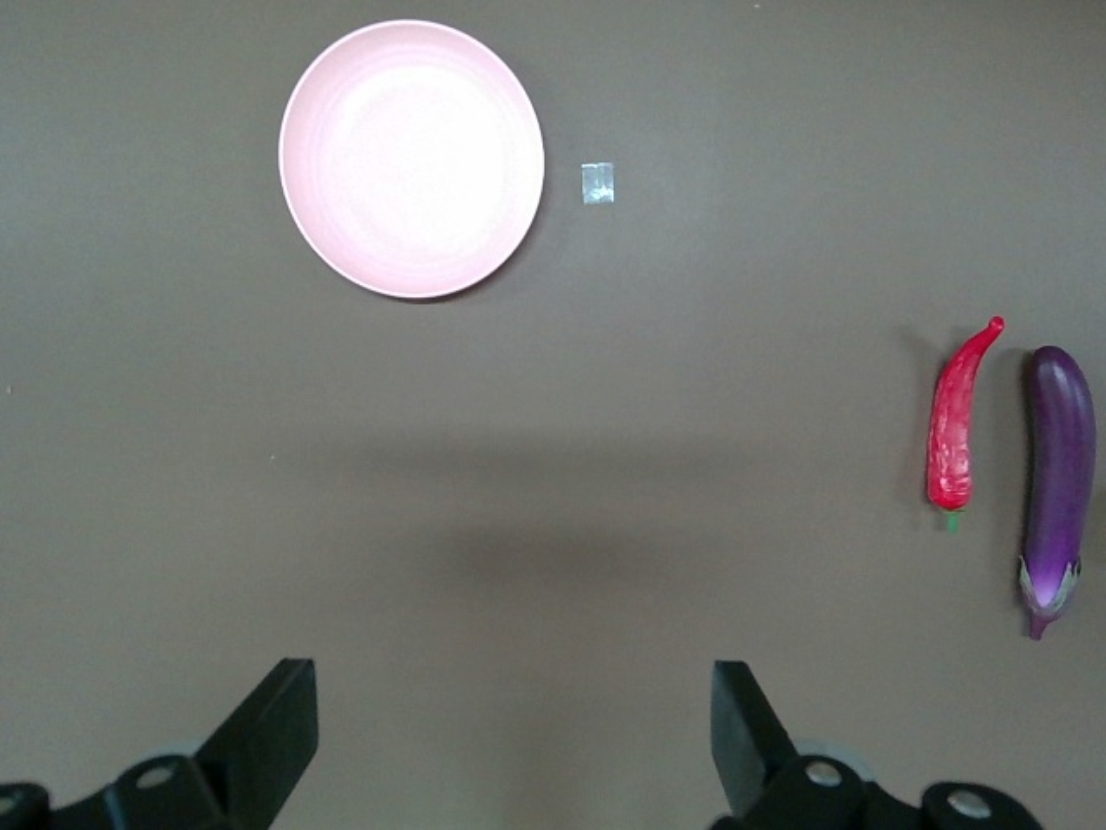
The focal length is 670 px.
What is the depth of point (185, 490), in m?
0.56
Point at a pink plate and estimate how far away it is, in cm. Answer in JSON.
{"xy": [412, 156], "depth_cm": 51.0}
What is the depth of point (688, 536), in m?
0.57
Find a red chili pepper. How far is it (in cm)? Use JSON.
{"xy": [951, 424], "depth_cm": 53.3}
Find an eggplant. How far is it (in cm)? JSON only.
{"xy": [1061, 407], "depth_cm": 51.6}
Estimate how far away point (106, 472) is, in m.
0.56
